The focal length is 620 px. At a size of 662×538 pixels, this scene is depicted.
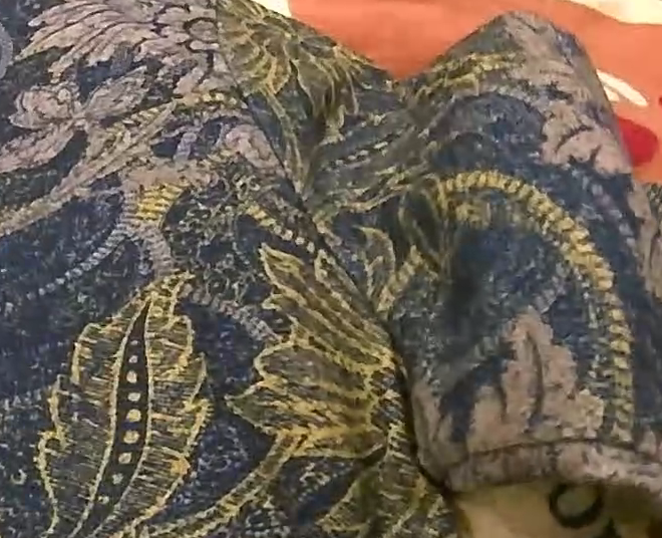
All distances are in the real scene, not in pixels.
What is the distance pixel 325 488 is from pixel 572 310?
0.06 meters

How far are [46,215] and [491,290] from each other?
11.2cm

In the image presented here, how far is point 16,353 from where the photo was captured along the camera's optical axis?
12.4 centimetres

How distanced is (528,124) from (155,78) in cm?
10.5

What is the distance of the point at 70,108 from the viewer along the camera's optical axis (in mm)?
173

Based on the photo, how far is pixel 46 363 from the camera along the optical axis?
0.12 metres

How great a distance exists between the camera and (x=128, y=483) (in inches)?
4.16

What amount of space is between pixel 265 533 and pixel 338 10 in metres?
0.21

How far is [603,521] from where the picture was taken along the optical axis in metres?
0.13

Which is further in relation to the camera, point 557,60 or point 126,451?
point 557,60

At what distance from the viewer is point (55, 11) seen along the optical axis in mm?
194

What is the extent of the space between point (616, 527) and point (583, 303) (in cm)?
6.7

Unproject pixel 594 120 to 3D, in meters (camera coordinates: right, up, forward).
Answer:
(0.067, 0.040, 0.144)

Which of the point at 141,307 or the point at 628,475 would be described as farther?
the point at 141,307

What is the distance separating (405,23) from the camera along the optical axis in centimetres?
24.4

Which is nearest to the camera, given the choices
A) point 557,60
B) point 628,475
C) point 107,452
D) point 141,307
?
point 628,475

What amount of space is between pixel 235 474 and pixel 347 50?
169 millimetres

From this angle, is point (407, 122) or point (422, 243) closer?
point (422, 243)

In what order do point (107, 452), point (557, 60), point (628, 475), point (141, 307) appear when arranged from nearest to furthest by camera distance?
point (628, 475) → point (107, 452) → point (141, 307) → point (557, 60)

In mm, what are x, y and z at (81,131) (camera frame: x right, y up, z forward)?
(-70, 43, 168)

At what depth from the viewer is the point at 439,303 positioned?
13.6 cm

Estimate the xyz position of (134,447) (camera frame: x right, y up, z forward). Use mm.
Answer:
(-38, -34, 111)

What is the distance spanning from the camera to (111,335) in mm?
129
